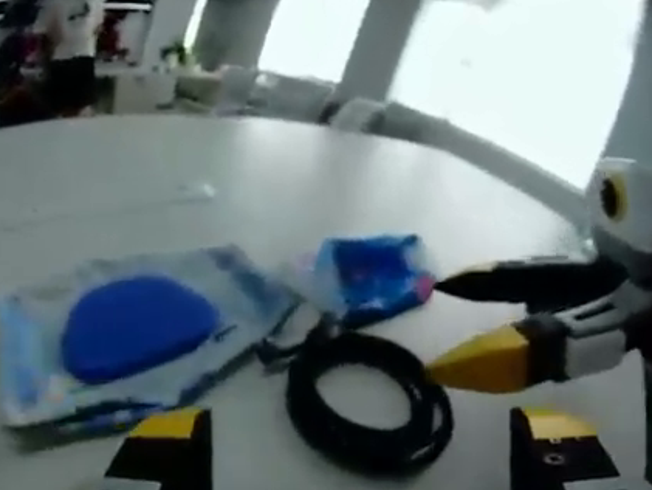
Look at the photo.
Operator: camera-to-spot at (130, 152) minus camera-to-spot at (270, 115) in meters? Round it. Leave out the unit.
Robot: -1.9
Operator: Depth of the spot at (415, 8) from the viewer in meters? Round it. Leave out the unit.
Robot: 2.2
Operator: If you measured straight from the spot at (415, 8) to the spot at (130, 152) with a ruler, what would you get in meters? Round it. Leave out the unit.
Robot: 2.8
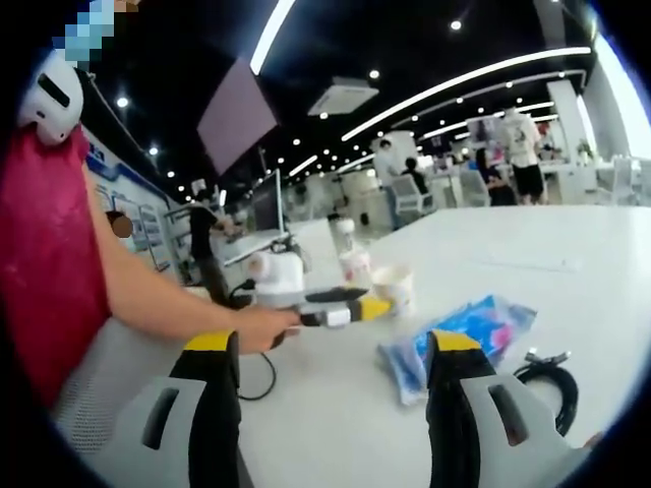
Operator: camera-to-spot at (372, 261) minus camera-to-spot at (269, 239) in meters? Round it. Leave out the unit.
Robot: -0.1
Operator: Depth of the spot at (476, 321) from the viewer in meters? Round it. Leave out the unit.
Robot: 0.2
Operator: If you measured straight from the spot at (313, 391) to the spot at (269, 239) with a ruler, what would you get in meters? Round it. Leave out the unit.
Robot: 0.6
